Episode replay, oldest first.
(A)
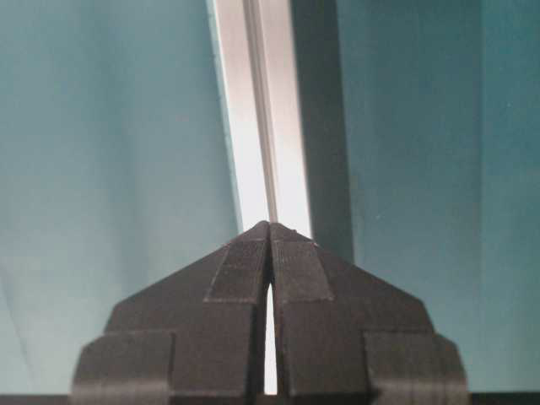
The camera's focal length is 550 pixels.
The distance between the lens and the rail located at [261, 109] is 225 millimeters.
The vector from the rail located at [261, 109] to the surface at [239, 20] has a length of 35 millimeters.
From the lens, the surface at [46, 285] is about 308 millimeters away.
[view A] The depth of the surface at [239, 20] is 214 millimeters.
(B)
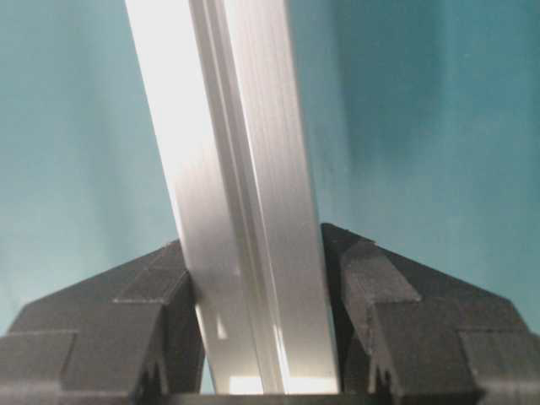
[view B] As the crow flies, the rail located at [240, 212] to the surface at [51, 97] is 226 millimeters.
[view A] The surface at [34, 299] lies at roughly 311 millimeters from the camera.
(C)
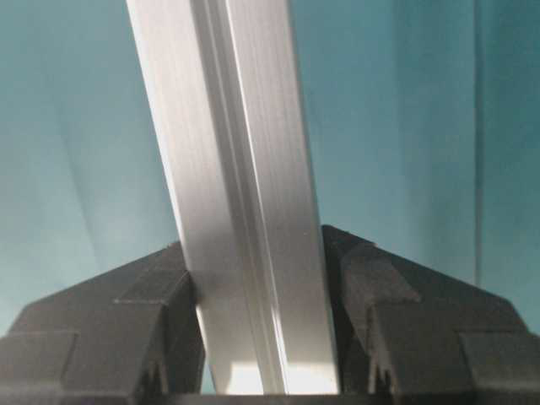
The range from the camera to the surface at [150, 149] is 447 millimeters.
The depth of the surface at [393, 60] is 416 millimeters.
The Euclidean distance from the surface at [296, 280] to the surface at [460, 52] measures 353 millimeters.
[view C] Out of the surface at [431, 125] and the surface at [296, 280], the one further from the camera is the surface at [431, 125].
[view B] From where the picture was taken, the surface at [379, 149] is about 298 millimeters away.
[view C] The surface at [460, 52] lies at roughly 411 millimeters from the camera.
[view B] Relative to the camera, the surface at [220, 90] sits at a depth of 105 millimeters.
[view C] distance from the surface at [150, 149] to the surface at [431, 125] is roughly 226 millimeters
